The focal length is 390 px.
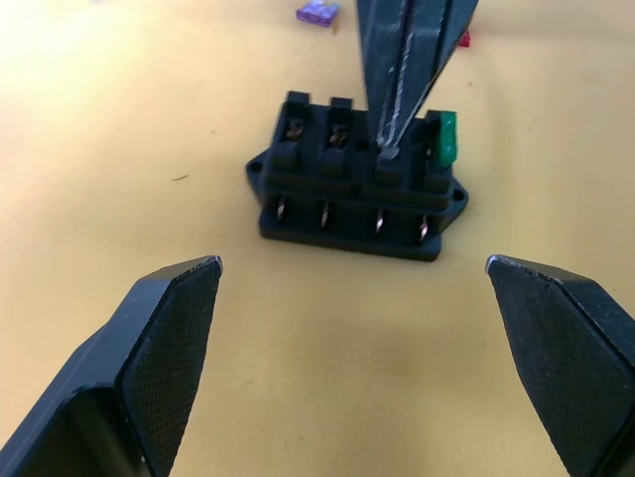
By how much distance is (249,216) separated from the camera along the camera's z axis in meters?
0.152

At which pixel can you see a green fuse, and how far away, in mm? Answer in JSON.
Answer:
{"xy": [446, 138], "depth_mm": 116}

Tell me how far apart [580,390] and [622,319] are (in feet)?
0.046

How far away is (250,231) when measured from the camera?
149mm

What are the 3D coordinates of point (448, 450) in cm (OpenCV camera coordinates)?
(3.7, 6.0, 10.7)

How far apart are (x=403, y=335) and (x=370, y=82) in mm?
79

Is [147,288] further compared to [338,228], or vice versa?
[338,228]

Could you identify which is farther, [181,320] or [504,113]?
[504,113]

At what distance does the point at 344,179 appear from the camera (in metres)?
0.123

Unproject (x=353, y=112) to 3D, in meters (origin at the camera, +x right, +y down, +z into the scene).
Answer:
(0.013, -0.042, 0.134)

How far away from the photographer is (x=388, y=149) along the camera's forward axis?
0.385 feet

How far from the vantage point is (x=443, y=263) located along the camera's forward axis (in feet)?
0.451

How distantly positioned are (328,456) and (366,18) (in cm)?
12.5

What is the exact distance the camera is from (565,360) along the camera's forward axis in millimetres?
70

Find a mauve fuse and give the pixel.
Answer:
(317, 13)

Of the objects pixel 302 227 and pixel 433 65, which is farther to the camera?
pixel 302 227

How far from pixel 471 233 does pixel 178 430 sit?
11.4cm

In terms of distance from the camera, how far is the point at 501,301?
94 millimetres

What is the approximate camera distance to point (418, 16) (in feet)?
0.331
